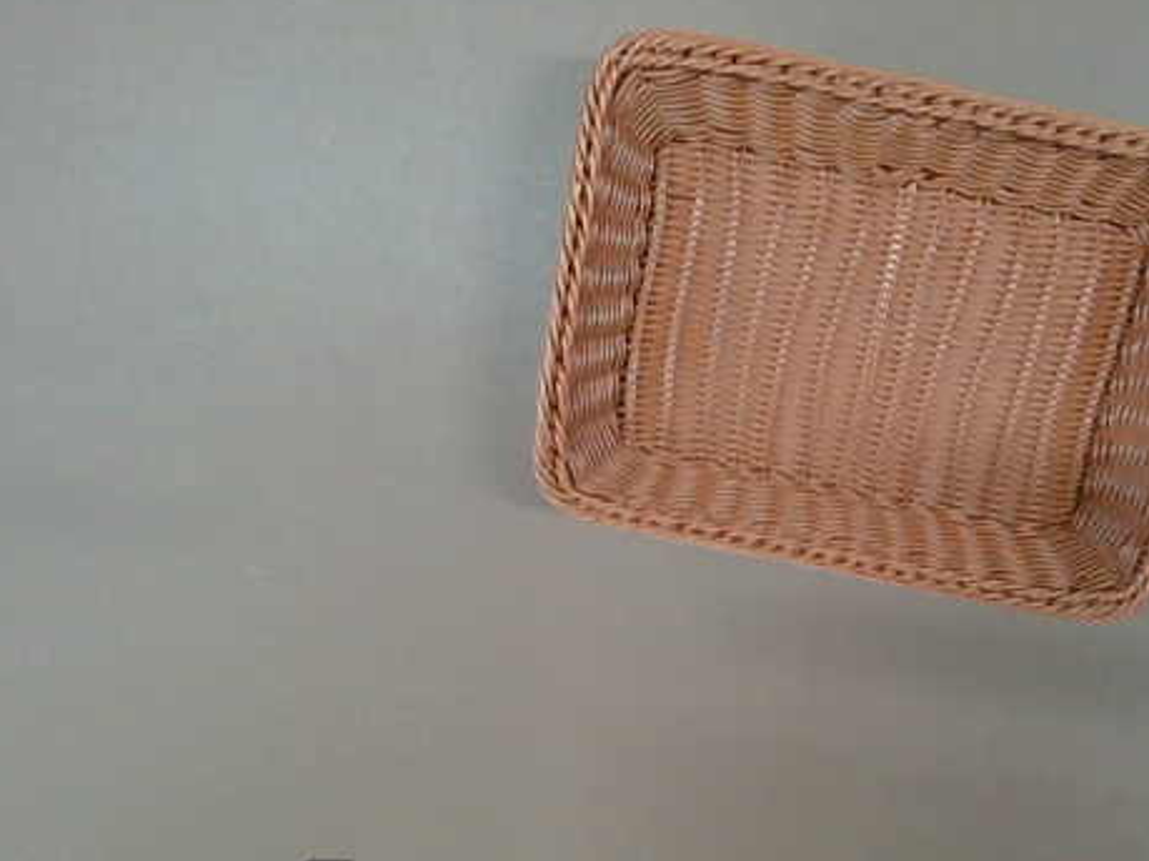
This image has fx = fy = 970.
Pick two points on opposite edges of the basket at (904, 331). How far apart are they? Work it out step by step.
True size ≈ 24.4 cm
Edge pixels: (843, 569), (942, 89)
Size in pixels = sqrt((942 - 843)^2 + (569 - 89)^2) = 490 px
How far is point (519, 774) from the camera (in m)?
0.622
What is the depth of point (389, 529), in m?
0.586
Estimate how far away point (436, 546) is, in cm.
58.8
